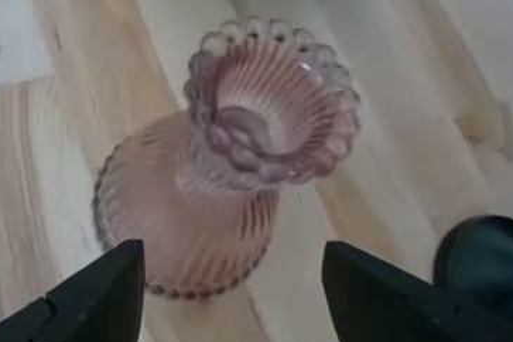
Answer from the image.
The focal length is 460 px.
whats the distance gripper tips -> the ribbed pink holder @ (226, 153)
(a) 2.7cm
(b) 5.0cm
a
